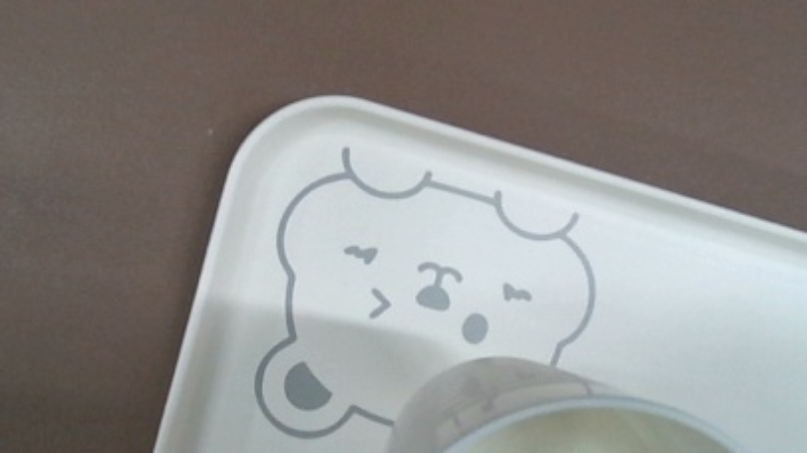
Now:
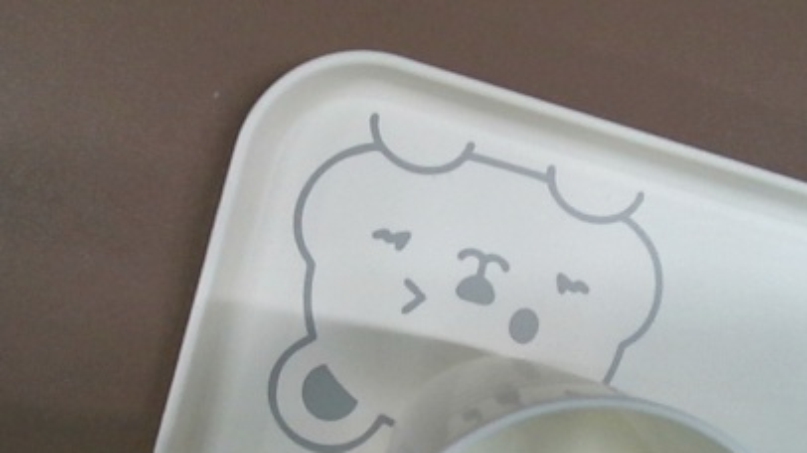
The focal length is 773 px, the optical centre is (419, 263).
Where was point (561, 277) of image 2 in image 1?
[507, 286]
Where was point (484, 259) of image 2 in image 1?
[440, 271]
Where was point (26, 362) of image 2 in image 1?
[47, 361]
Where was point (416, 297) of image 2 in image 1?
[382, 304]
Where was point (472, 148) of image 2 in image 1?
[429, 176]
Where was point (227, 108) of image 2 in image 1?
[220, 143]
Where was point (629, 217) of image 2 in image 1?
[565, 235]
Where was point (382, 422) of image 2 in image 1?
[354, 411]
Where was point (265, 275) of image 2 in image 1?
[252, 285]
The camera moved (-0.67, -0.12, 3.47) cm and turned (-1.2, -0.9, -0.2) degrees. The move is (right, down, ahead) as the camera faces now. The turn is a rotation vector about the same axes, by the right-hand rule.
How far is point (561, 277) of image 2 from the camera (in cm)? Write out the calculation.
In image 1: (507, 286)
Lens distortion: small
With the camera's turn undone = (507, 286) rotated by (1.2, 0.9, 0.2) degrees = (519, 270)
Disparity in x = 519 - 561 = -42 px
Pixels from centre = 519 - 419 = 100 px
Depth = (focal length * move right - pixels from centre * move ahead) / disparity = (773 * (-0.67) - 100 * 3.47) / (-42) = (-517.91 - 347) / (-42) = -864.91 / (-42) = 20.6 cm
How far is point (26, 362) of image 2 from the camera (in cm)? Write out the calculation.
In image 1: (47, 361)
Lens distortion: small
With the camera's turn undone = (47, 361) rotated by (1.2, 0.9, 0.2) degrees = (62, 343)
Disparity in x = 62 - 26 = 36 px
Pixels from centre = 62 - 419 = -357 px
Depth = (focal length * move right - pixels from centre * move ahead) / disparity = (773 * (-0.67) - (-357) * 3.47) / 36 = (-517.91 - (-1238.79)) / 36 = 720.88 / 36 = 20.0 cm
